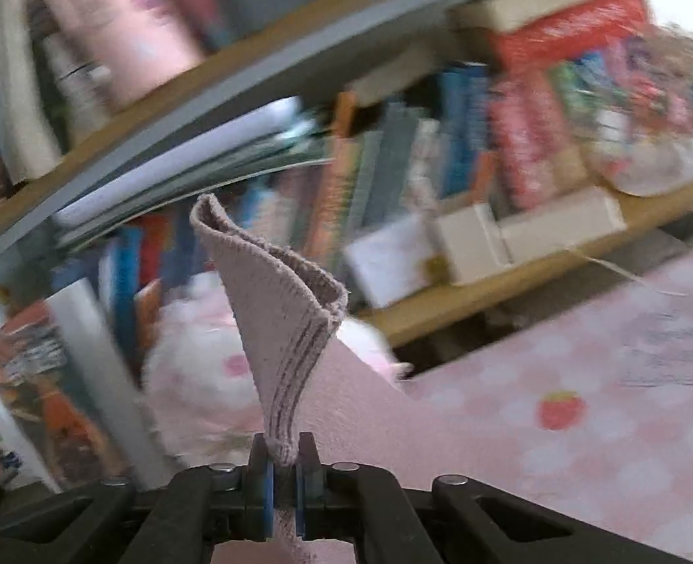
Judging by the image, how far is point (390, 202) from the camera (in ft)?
1.55

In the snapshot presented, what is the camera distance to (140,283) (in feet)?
1.62

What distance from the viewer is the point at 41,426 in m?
0.44

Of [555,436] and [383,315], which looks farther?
[383,315]

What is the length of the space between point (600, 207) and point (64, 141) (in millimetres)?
495

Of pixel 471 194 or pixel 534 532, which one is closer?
pixel 534 532

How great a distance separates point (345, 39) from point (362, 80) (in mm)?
46

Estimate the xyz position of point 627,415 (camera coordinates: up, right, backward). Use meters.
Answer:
(-0.087, 0.201, -0.298)

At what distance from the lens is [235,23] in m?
0.34

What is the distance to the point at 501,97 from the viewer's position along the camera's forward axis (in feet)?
1.42

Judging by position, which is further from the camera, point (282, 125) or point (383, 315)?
point (383, 315)

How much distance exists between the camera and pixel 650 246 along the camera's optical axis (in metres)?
0.43

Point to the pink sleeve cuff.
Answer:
[288,323]

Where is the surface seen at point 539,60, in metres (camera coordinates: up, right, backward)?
(0.218, 0.194, -0.425)

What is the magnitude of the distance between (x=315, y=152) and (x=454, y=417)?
264mm

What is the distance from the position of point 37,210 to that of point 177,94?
0.27 m

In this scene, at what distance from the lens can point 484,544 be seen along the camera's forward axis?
0.06 meters

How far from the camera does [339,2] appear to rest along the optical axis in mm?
332
